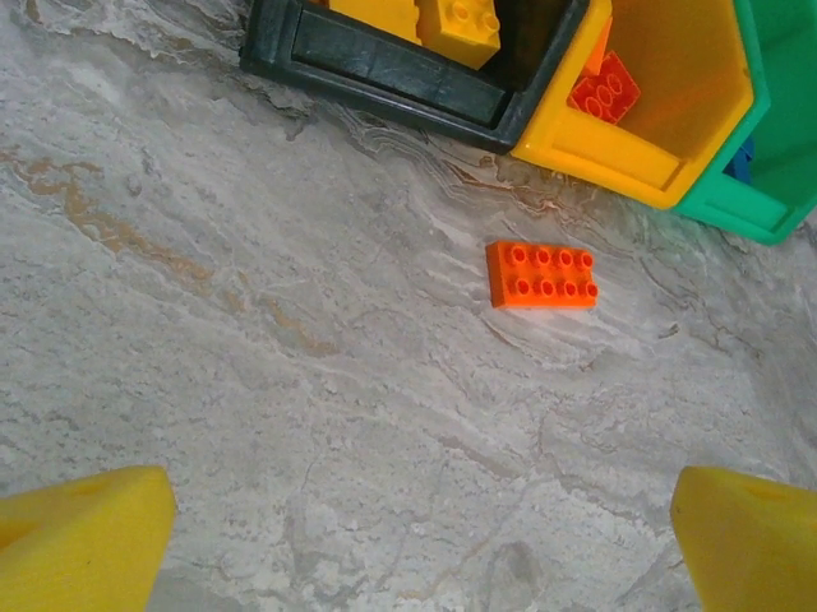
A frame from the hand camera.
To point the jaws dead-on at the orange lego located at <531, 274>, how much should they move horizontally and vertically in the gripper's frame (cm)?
right by 5.4cm and down by 2.0cm
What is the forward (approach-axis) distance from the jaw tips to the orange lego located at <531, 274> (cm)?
16.0cm
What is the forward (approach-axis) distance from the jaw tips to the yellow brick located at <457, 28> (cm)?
17.0cm
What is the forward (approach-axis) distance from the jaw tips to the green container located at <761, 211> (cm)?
25.1cm
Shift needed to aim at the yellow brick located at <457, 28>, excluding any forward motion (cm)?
right by 1.5cm and up by 8.7cm
